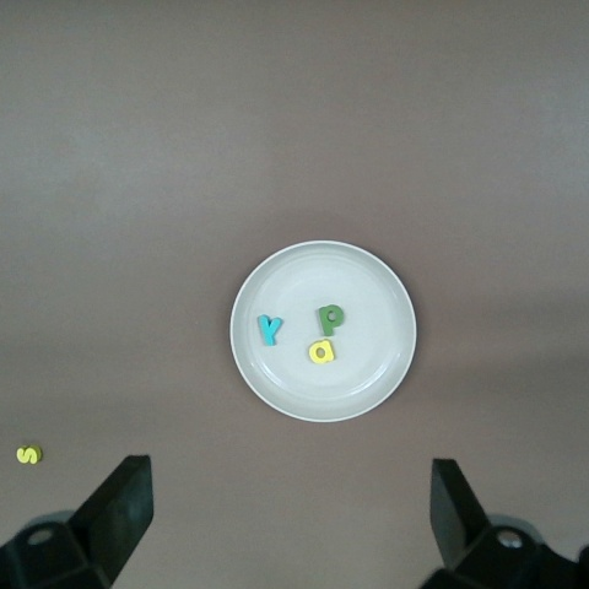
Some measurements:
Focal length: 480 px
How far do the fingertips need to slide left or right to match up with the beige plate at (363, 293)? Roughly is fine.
5 cm to the right, roughly.
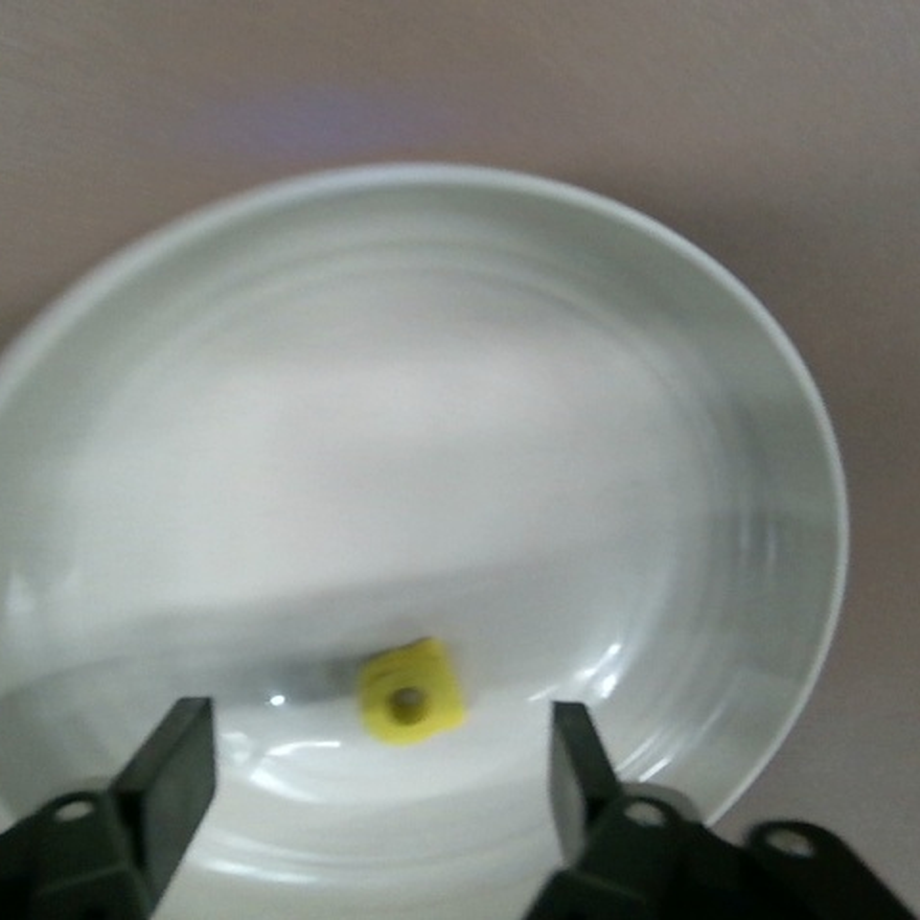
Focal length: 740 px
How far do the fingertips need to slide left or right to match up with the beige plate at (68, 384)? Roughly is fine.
6 cm to the left, roughly.
